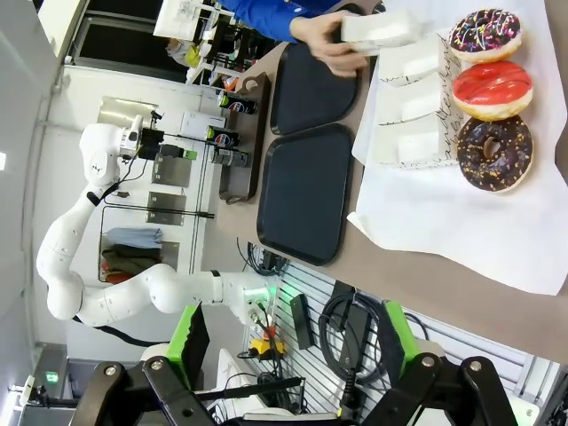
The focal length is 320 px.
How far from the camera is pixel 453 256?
0.33 meters

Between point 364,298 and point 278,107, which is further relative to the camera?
point 278,107

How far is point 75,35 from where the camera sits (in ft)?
11.55

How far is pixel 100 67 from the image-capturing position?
377.4cm

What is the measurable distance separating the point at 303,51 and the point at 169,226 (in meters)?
3.99

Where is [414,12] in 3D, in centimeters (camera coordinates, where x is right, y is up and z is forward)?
(19.7, 31.2, 38.7)

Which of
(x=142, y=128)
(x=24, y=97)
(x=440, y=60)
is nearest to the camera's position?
(x=440, y=60)

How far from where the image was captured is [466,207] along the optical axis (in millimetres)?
324

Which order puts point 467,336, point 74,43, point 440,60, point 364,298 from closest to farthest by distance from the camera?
point 440,60, point 467,336, point 364,298, point 74,43

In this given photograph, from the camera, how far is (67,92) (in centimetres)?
354.3

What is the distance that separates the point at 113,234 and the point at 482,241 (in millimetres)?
4498

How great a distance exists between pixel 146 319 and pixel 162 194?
175.1 cm

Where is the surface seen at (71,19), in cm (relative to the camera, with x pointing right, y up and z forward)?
(-295.5, 277.6, 310.1)

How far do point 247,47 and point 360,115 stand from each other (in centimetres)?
301.1

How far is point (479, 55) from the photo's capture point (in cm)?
25.6

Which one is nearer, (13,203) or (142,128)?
(142,128)

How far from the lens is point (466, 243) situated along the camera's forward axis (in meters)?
0.32

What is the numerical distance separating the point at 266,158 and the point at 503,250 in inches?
25.16

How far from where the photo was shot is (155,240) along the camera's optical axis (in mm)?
4238

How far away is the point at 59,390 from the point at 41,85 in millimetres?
3977

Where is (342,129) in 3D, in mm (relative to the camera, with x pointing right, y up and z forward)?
(104, 164, 563)

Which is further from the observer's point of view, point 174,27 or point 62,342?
point 62,342

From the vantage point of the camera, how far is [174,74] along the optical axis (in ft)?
13.93
